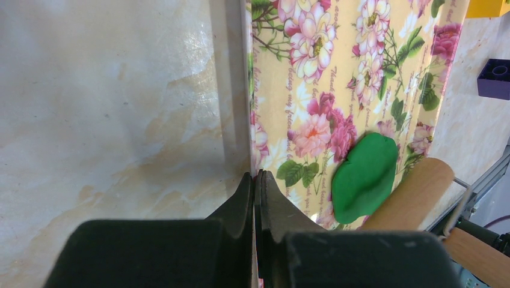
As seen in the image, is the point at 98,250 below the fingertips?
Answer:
Yes.
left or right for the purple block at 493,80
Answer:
Right.
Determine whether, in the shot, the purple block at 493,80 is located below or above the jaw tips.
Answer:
Above.
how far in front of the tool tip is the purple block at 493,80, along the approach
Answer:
7.1 inches.
